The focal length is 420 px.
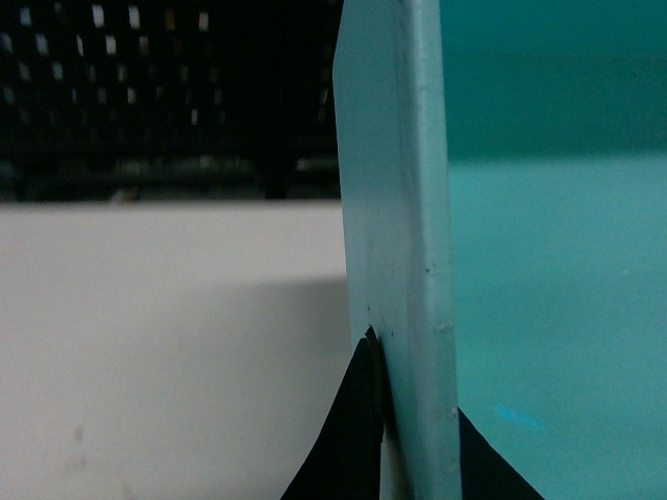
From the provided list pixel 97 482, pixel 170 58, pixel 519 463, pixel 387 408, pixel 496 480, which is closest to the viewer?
pixel 496 480

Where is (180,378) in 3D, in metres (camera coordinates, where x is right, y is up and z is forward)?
(-0.110, -0.080, 0.289)

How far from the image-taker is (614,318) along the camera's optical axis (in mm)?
181

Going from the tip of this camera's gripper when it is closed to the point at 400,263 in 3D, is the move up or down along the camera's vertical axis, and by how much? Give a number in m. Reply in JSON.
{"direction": "up", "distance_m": 0.022}

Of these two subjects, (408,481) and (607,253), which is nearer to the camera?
(408,481)

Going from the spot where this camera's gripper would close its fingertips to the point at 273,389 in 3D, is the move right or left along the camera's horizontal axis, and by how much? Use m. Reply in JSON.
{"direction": "left", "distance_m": 0.055}

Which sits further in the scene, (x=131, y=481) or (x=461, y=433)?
(x=131, y=481)

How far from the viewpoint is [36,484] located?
252 mm

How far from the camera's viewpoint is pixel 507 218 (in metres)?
0.173

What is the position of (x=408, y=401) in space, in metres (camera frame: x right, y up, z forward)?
(0.012, -0.026, 0.078)

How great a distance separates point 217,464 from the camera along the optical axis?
0.264 meters

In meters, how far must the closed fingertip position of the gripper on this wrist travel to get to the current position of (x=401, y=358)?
0.028

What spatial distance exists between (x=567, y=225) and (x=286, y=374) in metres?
0.200

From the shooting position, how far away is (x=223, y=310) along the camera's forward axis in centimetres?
31.7

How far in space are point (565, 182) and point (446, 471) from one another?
6.05 inches

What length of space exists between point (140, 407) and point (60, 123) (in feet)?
1.538

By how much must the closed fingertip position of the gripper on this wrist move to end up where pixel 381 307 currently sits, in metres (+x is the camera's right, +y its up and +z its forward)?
(0.000, 0.012, -0.008)

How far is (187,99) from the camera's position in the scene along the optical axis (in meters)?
0.561

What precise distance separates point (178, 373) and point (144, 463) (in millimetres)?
57

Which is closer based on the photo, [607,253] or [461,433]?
[461,433]

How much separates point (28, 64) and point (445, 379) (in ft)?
2.195

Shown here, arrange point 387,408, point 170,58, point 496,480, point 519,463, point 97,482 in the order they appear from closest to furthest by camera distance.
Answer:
point 496,480
point 387,408
point 519,463
point 97,482
point 170,58

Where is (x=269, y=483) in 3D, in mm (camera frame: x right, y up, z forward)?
(-45, -139, 263)

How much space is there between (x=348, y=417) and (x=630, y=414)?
16.2 centimetres

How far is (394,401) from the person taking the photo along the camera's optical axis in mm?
80

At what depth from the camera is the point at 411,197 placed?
0.061m

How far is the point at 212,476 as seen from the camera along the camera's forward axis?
0.261 metres
